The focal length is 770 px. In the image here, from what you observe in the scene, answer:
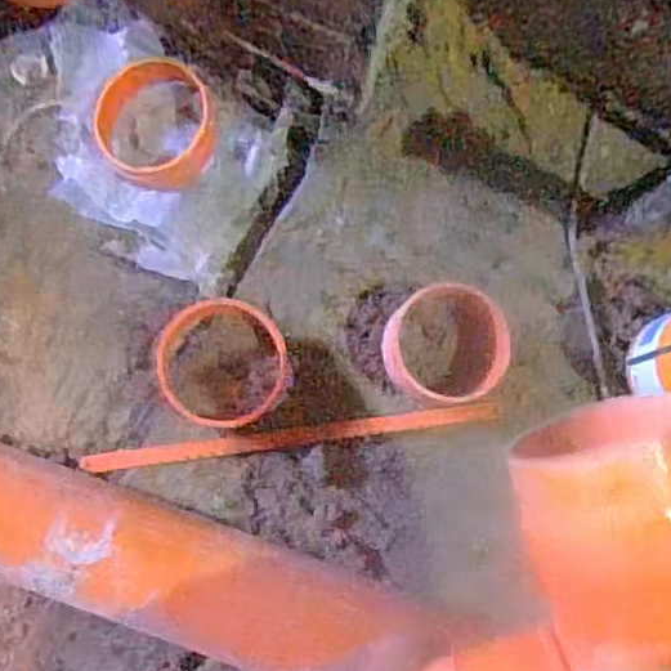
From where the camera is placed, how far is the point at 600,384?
57.0 centimetres

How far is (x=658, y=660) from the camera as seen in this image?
294 mm

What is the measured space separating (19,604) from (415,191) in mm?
423

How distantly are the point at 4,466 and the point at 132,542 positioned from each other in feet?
0.311

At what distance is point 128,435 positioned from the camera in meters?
0.569

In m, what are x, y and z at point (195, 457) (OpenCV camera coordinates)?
(-0.101, 0.089, 0.536)

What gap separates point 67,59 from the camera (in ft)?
2.006

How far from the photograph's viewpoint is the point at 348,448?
544mm

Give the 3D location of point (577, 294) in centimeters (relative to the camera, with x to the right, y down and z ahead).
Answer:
(17.8, -2.7, 58.2)

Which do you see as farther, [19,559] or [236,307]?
[236,307]

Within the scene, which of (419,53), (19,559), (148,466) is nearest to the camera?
(19,559)

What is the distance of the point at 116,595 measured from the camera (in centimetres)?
43.9

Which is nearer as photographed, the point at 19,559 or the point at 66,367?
the point at 19,559

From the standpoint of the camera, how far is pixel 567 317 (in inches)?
22.82

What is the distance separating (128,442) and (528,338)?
12.19 inches

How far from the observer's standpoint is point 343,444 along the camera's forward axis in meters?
0.543

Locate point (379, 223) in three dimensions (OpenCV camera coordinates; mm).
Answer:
(32, -80, 587)

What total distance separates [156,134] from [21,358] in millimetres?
199

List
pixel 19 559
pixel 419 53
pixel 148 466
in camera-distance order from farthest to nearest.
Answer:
pixel 419 53
pixel 148 466
pixel 19 559

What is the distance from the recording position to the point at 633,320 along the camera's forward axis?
1.889 feet

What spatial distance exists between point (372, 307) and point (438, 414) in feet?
0.302

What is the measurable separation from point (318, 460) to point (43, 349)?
0.226 meters

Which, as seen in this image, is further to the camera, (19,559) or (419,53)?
(419,53)
